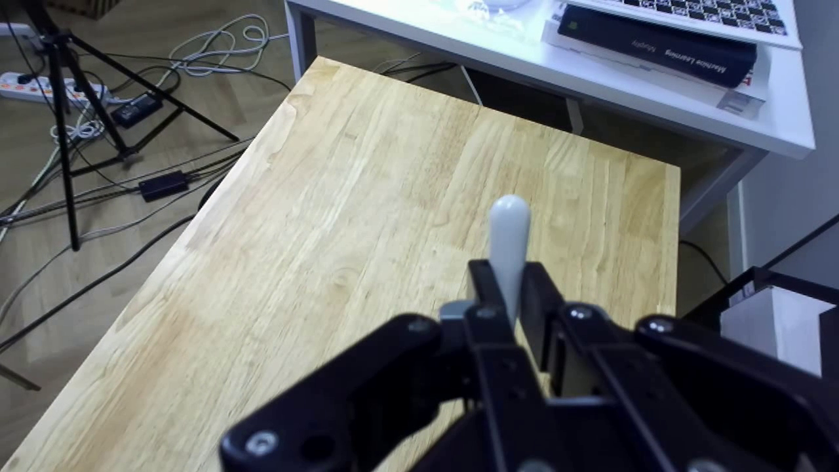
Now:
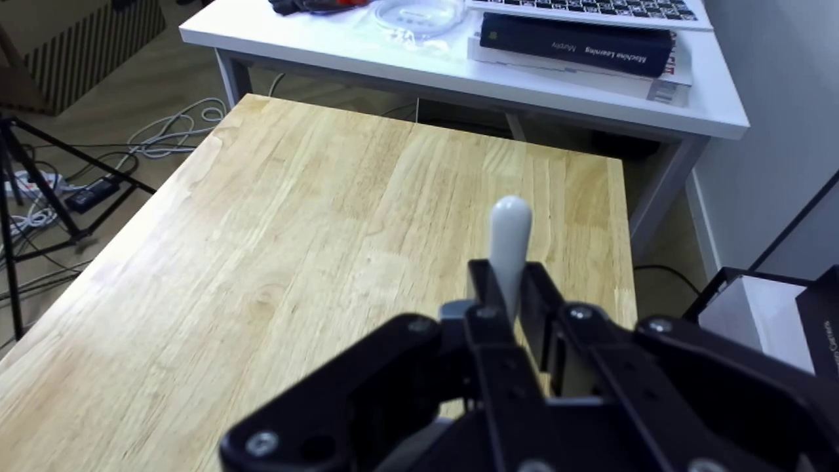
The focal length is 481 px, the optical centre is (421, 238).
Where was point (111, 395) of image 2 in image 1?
[214, 359]
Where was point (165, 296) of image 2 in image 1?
[253, 270]
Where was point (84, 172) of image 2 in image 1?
[128, 84]
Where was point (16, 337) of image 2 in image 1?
[71, 246]
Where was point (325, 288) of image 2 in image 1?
[395, 277]
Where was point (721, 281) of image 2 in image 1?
[747, 280]
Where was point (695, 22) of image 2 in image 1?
[784, 38]
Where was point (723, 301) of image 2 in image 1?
[748, 307]
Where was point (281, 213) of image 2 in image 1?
[354, 195]
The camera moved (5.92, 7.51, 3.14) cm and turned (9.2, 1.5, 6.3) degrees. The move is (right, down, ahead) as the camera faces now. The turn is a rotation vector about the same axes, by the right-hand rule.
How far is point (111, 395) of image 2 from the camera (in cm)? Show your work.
Same point in image 1: (214, 359)
Lens distortion: small
Without the rotation = (214, 359) rotated by (-9.2, -1.5, -6.3) degrees = (206, 472)
Parallax in x = 206 - 111 = 95 px
Pixels from centre = 206 - 421 = -215 px
Depth = (focal length * move right - pixels from centre * move ahead) / parallax = (481 * 5.92 - (-215) * 3.14) / 95 = (2847.52 - (-675.1)) / 95 = 3522.62 / 95 = 37.1 cm
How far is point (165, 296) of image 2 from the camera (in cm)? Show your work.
Same point in image 1: (253, 270)
Lens distortion: small
Without the rotation = (253, 270) rotated by (-9.2, -1.5, -6.3) degrees = (243, 370)
Parallax in x = 243 - 165 = 78 px
Pixels from centre = 243 - 421 = -178 px
Depth = (focal length * move right - pixels from centre * move ahead) / parallax = (481 * 5.92 - (-178) * 3.14) / 78 = (2847.52 - (-558.92)) / 78 = 3406.44 / 78 = 43.7 cm
